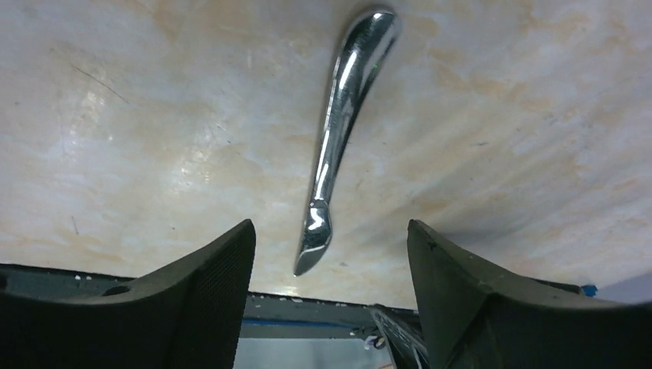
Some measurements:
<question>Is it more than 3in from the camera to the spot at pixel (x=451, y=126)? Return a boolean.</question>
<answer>true</answer>
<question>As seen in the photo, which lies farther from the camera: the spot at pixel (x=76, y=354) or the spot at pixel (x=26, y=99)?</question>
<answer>the spot at pixel (x=26, y=99)</answer>
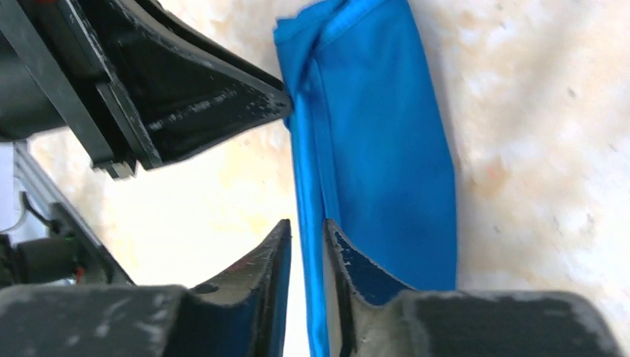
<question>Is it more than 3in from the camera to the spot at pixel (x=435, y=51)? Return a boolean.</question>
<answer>true</answer>
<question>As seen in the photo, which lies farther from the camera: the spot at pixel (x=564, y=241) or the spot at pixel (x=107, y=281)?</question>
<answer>the spot at pixel (x=107, y=281)</answer>
